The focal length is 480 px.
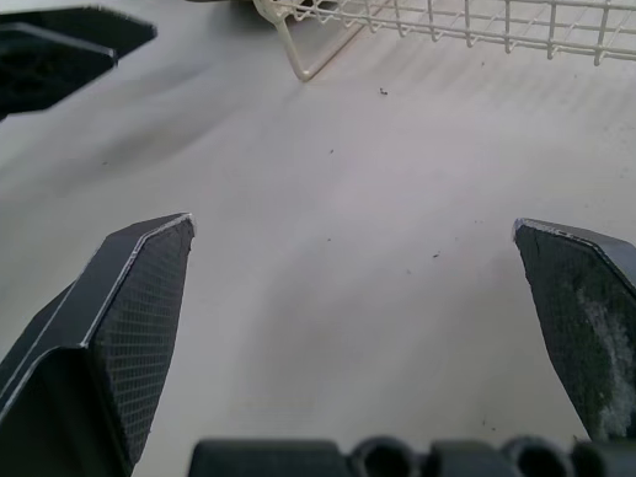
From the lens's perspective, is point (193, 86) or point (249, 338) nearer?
point (249, 338)

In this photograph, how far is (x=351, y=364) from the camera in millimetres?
126

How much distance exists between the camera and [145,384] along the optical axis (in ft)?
0.25

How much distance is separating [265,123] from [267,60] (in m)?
0.05

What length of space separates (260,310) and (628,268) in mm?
100

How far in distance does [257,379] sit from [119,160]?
0.462 feet

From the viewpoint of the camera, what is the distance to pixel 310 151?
0.598 feet

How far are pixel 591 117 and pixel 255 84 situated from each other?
0.468 ft

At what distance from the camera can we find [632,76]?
0.488 ft

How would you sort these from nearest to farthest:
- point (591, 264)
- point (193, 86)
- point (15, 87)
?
1. point (591, 264)
2. point (15, 87)
3. point (193, 86)

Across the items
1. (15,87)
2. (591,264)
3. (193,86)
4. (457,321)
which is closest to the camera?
(591,264)

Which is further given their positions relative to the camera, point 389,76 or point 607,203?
point 389,76

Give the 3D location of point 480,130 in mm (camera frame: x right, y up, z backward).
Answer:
(54, 36, -159)

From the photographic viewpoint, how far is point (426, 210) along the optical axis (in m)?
0.15

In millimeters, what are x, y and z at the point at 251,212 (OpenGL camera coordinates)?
(-24, 10, -173)

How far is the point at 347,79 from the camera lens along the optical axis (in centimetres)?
20.2

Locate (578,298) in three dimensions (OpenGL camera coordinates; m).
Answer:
(0.043, -0.010, -0.079)

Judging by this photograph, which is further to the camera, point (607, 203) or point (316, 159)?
point (316, 159)

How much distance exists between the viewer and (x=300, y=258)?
15.3 centimetres

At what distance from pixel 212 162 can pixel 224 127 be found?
2.2 centimetres

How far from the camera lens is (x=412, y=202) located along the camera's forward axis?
15.1cm

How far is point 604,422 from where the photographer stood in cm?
7.3
